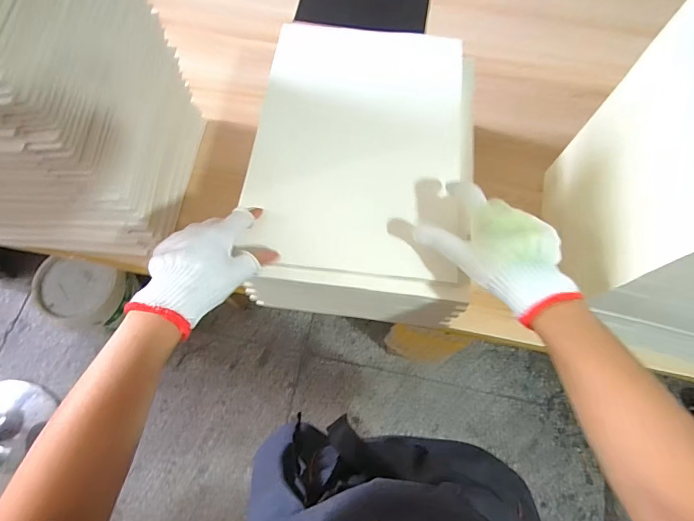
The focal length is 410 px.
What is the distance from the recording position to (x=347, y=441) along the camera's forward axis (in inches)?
18.16

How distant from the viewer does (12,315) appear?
138.7 cm

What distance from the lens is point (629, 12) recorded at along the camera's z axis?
2.773 feet

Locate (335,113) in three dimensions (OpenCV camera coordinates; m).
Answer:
(-0.016, -0.198, 0.546)

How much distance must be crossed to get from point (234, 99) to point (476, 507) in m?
0.693

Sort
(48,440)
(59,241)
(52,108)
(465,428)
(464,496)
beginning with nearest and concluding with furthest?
1. (48,440)
2. (52,108)
3. (464,496)
4. (59,241)
5. (465,428)

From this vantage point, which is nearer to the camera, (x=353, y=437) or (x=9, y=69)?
(x=9, y=69)

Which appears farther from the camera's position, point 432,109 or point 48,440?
point 432,109

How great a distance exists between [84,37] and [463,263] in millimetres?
434

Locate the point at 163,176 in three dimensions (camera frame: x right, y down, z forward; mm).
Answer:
(-258, -118, 571)

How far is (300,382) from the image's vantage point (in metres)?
1.316

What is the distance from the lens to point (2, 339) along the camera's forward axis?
134.5 centimetres

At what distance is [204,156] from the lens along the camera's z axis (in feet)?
2.207

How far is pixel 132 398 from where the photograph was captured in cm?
33.5

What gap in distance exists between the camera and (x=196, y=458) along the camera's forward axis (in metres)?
1.220

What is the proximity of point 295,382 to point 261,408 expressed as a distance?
0.425 feet

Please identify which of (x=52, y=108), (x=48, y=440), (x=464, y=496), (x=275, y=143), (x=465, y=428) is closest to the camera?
(x=48, y=440)

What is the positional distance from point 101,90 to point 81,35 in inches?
1.97

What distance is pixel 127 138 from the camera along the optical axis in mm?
470

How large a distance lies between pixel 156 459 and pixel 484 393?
3.364ft

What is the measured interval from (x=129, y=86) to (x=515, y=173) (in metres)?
0.576

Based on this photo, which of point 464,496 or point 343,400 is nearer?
point 464,496

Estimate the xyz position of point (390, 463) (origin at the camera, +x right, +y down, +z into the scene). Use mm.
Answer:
(47, 223, 446)
